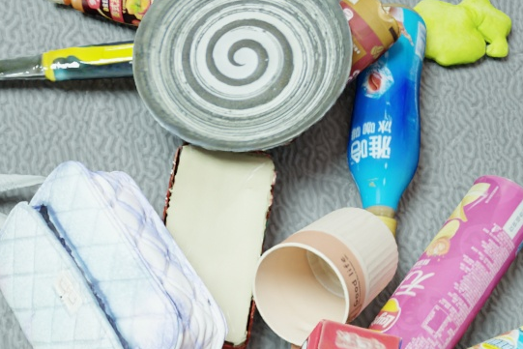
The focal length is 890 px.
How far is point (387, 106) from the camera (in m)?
0.758
